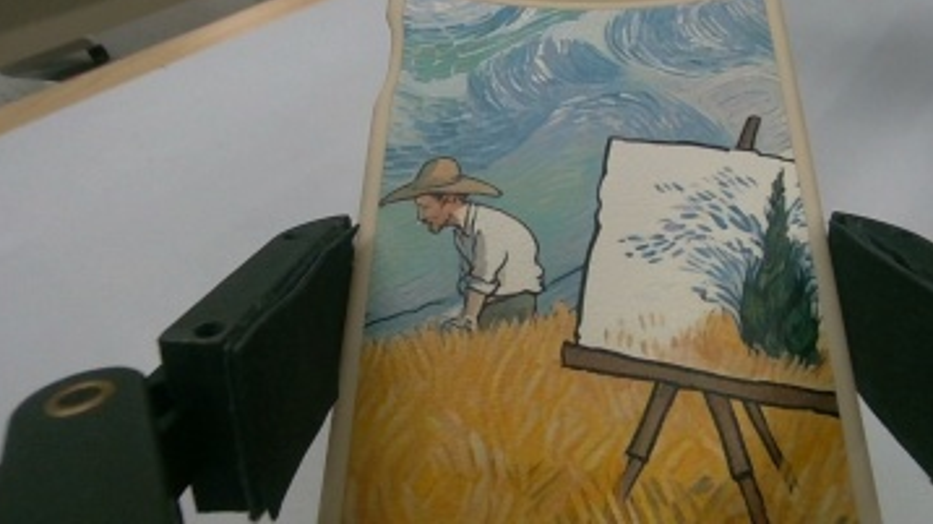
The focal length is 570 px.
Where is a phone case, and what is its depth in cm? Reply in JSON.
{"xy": [595, 374], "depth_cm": 8.1}
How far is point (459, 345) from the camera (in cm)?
8.4
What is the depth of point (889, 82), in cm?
28.2
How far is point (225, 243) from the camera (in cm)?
23.4
